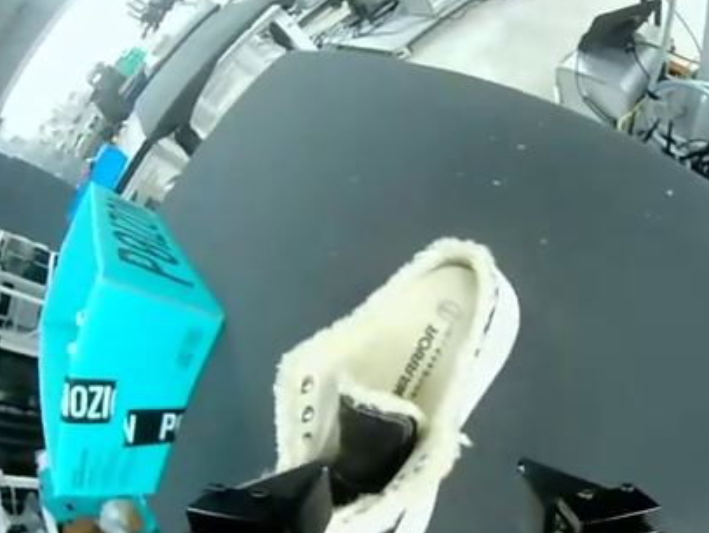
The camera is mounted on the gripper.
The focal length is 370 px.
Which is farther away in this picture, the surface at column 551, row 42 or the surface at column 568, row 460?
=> The surface at column 551, row 42.
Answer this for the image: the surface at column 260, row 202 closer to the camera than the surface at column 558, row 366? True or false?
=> False.
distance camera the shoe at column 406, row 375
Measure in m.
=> ~0.229 m.
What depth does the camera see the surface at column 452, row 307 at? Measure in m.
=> ~0.226 m.
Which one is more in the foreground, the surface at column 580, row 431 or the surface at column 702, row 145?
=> The surface at column 580, row 431.
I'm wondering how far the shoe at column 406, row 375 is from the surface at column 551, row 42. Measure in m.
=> ~1.675 m.
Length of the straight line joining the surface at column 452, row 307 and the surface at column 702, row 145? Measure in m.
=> ~1.017 m.
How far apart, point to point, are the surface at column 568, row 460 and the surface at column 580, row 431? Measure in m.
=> ~0.020 m.
